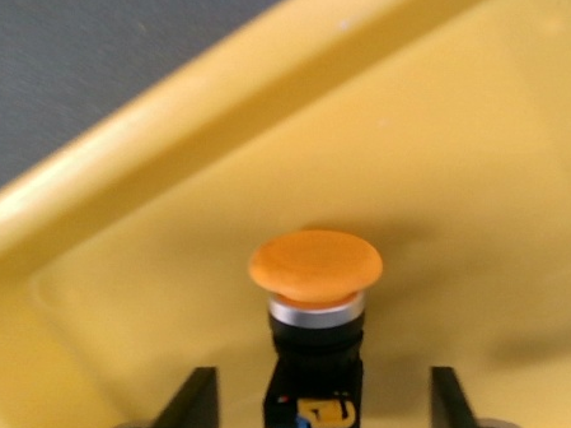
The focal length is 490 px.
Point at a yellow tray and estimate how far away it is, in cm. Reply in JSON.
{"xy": [504, 97], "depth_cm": 14.7}
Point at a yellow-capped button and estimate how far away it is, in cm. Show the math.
Pixel: (314, 269)
Endpoints: (249, 268), (382, 268)
Size in the image = 382 - 249 = 133 px
Actual size ≈ 3.6 cm
Distance from the camera = focal length · actual size / size in the image = 490 · 3.6 / 133 = 13.3 cm
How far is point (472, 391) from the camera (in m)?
0.178
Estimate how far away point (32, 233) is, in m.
0.146
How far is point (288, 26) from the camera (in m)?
0.117
